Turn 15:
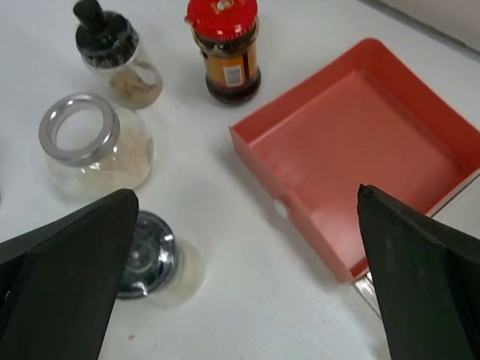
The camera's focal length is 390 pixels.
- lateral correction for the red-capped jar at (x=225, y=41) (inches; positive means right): -1
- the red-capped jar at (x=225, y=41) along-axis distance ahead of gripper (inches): 8
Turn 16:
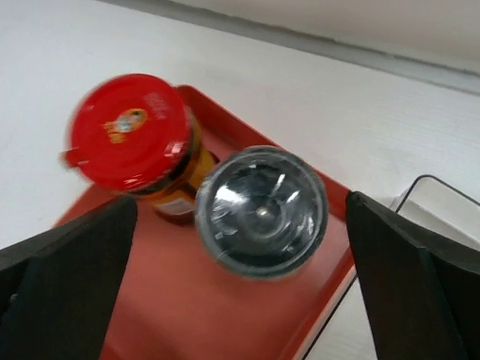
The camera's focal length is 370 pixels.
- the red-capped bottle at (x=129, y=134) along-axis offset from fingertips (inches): 2
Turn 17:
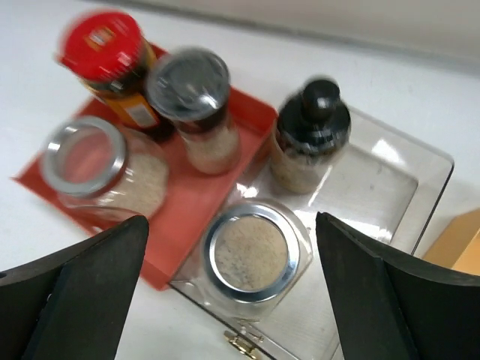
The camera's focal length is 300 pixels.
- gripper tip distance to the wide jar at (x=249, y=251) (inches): 3
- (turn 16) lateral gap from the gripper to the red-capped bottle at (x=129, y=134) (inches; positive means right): -2
